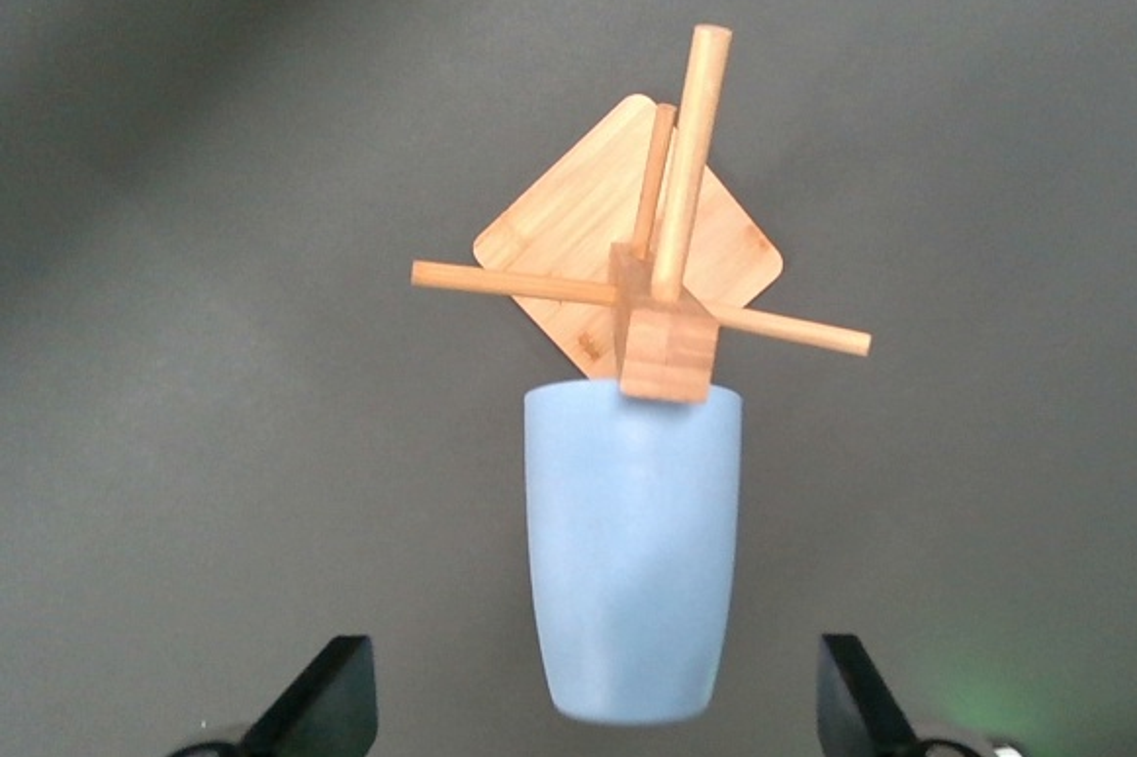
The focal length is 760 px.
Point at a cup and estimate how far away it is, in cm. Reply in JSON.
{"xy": [633, 480], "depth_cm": 23.6}
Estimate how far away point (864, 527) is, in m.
0.594
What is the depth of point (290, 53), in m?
0.495
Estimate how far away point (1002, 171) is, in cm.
53.2
